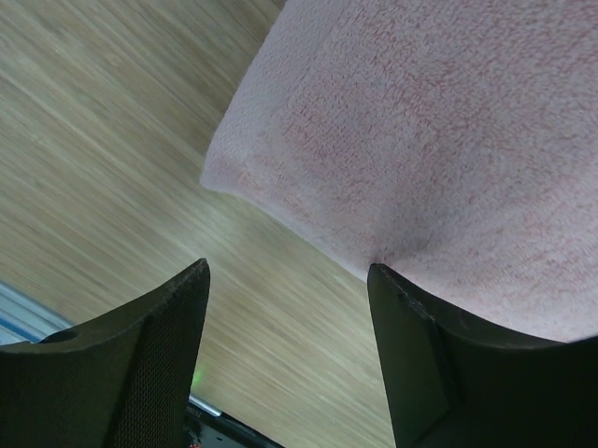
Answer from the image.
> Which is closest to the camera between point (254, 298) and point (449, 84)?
point (449, 84)
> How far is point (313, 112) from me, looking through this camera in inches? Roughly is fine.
5
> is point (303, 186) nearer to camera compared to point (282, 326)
yes
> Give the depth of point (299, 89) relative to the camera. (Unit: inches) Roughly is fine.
5
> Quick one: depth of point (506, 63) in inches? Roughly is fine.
4
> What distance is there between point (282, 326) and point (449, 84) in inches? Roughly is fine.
6
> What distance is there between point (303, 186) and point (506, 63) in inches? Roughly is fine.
3
